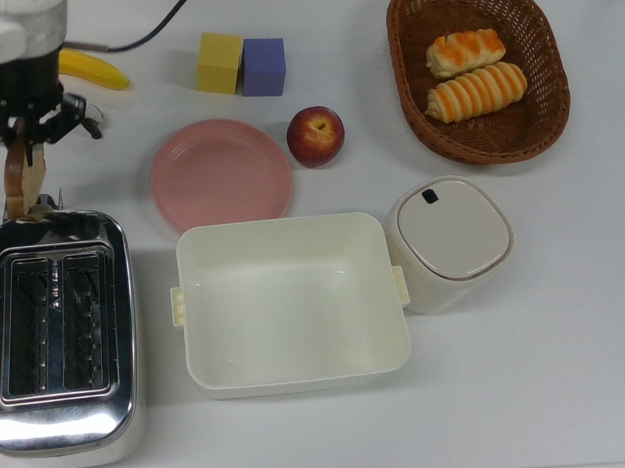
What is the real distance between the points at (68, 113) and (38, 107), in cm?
3.1
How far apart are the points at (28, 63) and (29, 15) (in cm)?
5.7
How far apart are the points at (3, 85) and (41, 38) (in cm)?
6.7
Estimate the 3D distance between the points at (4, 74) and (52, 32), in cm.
6.3
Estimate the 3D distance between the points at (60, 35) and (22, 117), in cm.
12.1
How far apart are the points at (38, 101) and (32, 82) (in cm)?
5.0
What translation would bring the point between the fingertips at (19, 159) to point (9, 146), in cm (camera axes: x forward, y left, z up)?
-2.7, 0.2, 1.2
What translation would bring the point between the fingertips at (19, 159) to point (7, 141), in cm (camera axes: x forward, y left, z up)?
-4.1, 0.1, 1.5
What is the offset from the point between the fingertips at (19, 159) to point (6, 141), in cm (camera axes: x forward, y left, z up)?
-4.1, 0.2, 1.5
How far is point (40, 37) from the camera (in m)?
0.555
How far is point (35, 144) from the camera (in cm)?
69.5
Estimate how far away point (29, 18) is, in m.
0.532
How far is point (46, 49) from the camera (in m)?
0.571
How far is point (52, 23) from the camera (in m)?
0.555
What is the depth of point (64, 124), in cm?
67.4
